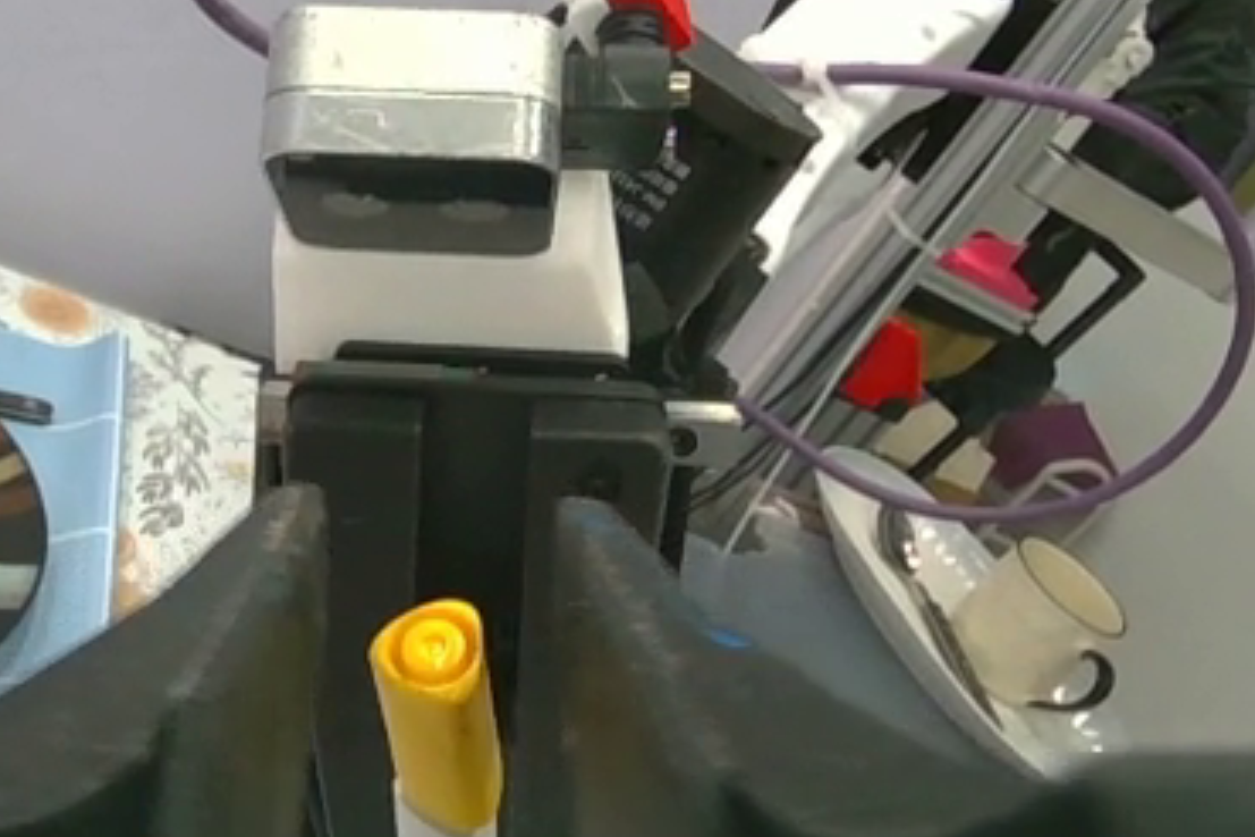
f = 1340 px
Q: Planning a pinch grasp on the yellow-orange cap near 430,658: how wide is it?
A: From the image, the width of the yellow-orange cap near 430,658 is estimated at 0.5 in.
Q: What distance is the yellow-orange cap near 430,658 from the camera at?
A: The distance from the camera to the yellow-orange cap near 430,658 is 5.4 in.
